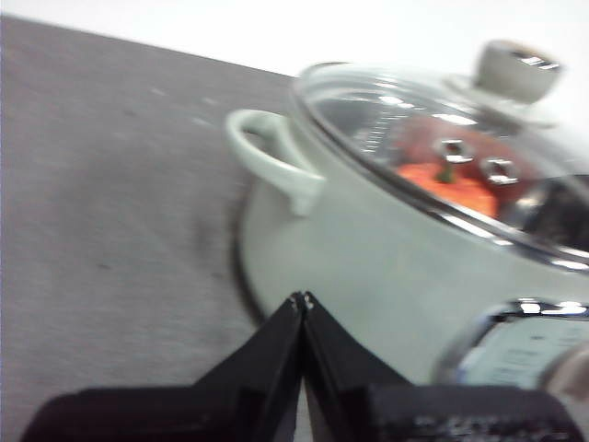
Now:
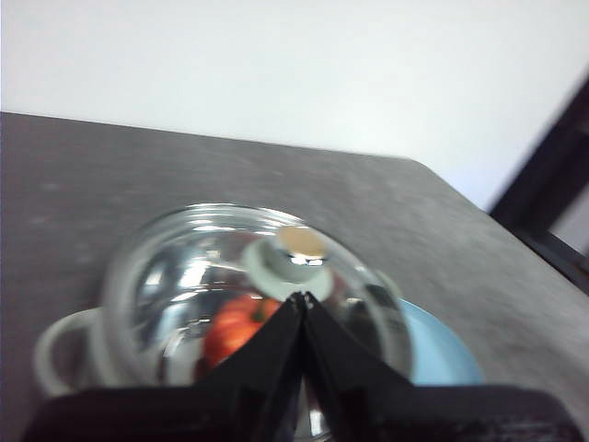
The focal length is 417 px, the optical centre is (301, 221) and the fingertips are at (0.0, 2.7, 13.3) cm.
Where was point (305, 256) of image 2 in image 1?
[537, 59]
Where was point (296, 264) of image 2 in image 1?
[528, 65]
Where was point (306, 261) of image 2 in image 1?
[539, 64]
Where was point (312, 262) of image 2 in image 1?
[546, 67]
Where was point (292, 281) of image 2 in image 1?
[516, 97]
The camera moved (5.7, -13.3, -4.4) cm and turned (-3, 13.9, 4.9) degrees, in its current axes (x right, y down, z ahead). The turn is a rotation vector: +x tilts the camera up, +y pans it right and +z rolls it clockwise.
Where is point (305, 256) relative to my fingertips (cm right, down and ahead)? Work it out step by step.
Match in image 1: (537, 59)
Lens distortion: small
Without the rotation = (537, 59) rotated by (3, -13.9, -4.9) degrees = (407, 36)
Disparity in y = 36 − 256 = -220 px
Pixels from centre = 36 − 221 = -185 px
Depth = (focal length × move down − pixels from centre × move ahead) ÷ disparity = (417 × (-13.3) − (-185) × (-4.4)) ÷ (-220) = (-5546.1 − 814) ÷ (-220) = -6360.1 ÷ (-220) = 28.9 cm
Right of the camera = (x − centre x) × depth ÷ focal length = (305 − 301) × 28.9 ÷ 417 = 0.3 cm
Down from the camera = (y − centre y) × depth ÷ focal length = (256 − 221) × 28.9 ÷ 417 = 2.4 cm
Offset = (right, down, depth) − fingertips = (0.3, 2.4, 28.9) − (0.0, 2.7, 13.3) = (0.3, -0.3, 15.6) cm
Between the fingers? no
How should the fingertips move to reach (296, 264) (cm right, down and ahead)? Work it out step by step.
Match in image 1: (528, 65)
Lens distortion: small
Without the rotation = (528, 65) rotated by (3, -13.9, -4.9) degrees = (400, 41)
Disparity in y = 41 − 264 = -223 px
Pixels from centre = 41 − 221 = -180 px
Depth = (focal length × move down − pixels from centre × move ahead) ÷ disparity = (417 × (-13.3) − (-180) × (-4.4)) ÷ (-223) = (-5546.1 − 792) ÷ (-223) = -6338.1 ÷ (-223) = 28.4 cm
Right of the camera = (x − centre x) × depth ÷ focal length = (296 − 301) × 28.4 ÷ 417 = -0.3 cm
Down from the camera = (y − centre y) × depth ÷ focal length = (264 − 221) × 28.4 ÷ 417 = 2.9 cm
Offset = (right, down, depth) − fingertips = (-0.3, 2.9, 28.4) − (0.0, 2.7, 13.3) = (-0.3, 0.2, 15.1) cm
Between the fingers? no
